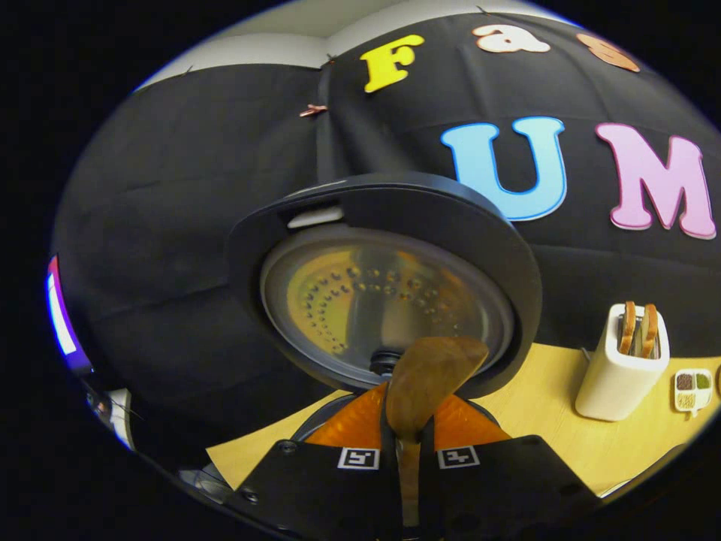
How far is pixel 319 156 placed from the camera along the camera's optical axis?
2.886 feet

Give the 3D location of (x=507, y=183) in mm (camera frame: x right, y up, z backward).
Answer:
(347, 248, -473)

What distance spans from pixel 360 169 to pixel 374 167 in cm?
5.6

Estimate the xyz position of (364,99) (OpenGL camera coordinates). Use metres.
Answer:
(-0.025, 0.742, -0.706)

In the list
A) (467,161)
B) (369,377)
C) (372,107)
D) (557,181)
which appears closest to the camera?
(369,377)

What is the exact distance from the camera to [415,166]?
0.671 metres

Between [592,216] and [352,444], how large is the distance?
60.9 cm

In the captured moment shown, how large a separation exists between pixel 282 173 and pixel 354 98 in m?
0.477

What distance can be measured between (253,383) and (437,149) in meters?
1.242

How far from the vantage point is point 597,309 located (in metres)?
0.373

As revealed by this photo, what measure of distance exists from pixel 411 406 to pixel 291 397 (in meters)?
1.224

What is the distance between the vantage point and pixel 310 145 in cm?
91.0

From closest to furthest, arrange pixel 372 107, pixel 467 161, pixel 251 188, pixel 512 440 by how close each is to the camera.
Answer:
pixel 512 440, pixel 467 161, pixel 372 107, pixel 251 188

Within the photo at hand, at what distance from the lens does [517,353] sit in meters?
0.128

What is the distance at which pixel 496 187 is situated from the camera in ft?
1.678

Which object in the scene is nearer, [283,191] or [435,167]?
[435,167]

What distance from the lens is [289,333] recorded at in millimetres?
216

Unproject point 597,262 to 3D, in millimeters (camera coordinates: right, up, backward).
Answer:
(523, 26, -342)

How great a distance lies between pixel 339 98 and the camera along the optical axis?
0.772 meters

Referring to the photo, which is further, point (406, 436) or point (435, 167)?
point (435, 167)

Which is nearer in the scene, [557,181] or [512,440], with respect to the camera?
[512,440]

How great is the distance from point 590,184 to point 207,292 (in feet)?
4.072

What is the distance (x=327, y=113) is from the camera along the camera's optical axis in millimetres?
821
